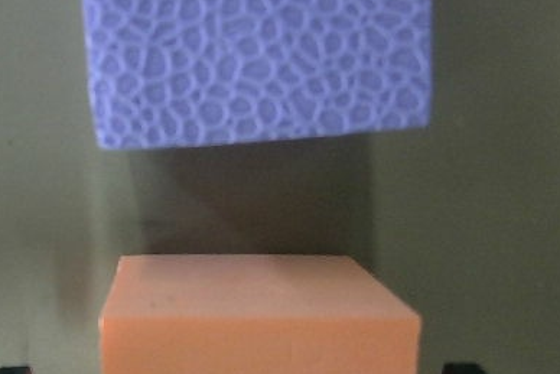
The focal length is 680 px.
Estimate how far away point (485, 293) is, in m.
0.19
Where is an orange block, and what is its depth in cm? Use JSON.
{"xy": [260, 373], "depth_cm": 12.9}
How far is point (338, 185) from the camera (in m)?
0.18
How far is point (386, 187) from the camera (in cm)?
18.1
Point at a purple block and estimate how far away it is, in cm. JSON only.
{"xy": [257, 0], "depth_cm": 11.3}
